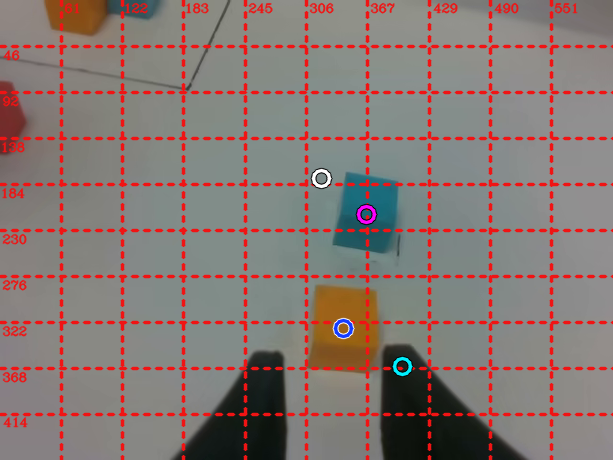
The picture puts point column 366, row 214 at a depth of 0.410 m.
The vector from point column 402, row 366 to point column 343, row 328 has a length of 0.247 m.
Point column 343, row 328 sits 0.350 m from the camera.
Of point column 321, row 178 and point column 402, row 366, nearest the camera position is point column 402, row 366.
